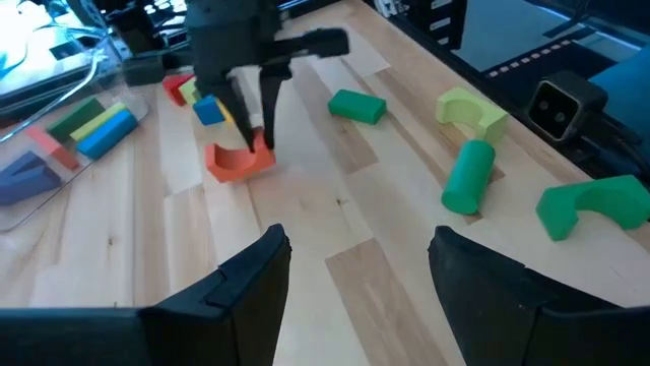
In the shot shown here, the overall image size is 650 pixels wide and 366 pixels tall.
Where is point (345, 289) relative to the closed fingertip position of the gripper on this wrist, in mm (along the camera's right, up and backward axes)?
(3, -60, -143)

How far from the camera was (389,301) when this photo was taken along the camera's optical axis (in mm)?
241

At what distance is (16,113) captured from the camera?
19.77 inches

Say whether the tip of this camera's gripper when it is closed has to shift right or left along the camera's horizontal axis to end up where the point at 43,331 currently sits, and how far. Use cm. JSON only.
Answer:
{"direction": "left", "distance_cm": 4.1}

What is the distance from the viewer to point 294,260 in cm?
27.6

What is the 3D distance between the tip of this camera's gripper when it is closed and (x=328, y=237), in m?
0.176

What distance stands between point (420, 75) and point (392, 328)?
29.5 centimetres

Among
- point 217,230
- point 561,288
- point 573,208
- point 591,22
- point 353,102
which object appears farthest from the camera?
point 591,22

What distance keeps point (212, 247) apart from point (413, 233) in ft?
0.589

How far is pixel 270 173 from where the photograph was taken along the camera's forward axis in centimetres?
34.3

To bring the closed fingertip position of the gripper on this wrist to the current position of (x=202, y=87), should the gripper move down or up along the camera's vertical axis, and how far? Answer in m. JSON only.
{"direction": "up", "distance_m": 0.102}

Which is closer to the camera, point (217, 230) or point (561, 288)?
point (561, 288)

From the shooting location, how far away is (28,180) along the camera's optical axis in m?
0.374

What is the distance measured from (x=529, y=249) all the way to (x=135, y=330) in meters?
0.273

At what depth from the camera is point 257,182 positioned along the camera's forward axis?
0.339 m

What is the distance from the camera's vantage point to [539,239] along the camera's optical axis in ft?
0.814

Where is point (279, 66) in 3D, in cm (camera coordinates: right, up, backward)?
(-4.2, 10.3, -28.4)

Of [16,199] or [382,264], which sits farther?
[16,199]

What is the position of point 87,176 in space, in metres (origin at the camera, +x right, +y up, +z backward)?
(-0.293, 0.012, -0.397)

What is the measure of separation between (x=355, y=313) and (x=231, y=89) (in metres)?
0.207

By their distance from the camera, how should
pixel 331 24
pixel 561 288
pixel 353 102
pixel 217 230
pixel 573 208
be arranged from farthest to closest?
pixel 331 24, pixel 353 102, pixel 217 230, pixel 573 208, pixel 561 288

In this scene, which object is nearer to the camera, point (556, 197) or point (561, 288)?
point (561, 288)

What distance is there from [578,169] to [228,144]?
35.0 cm

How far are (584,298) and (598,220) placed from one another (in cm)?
24.6

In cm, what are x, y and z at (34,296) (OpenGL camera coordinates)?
(-27.3, -10.2, -30.2)

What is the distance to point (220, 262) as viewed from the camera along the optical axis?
11.36 inches

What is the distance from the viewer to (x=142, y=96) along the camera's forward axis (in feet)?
1.598
